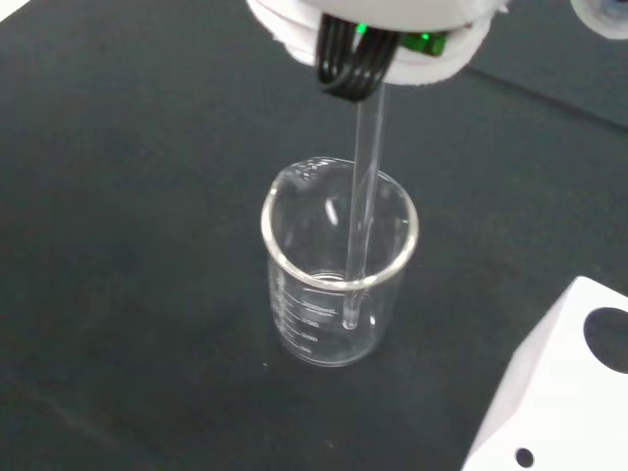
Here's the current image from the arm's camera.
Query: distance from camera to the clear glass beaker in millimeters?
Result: 296
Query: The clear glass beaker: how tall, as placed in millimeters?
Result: 98
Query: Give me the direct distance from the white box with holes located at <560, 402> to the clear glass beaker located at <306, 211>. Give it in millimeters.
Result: 140
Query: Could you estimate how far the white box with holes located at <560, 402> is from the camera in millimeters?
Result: 233
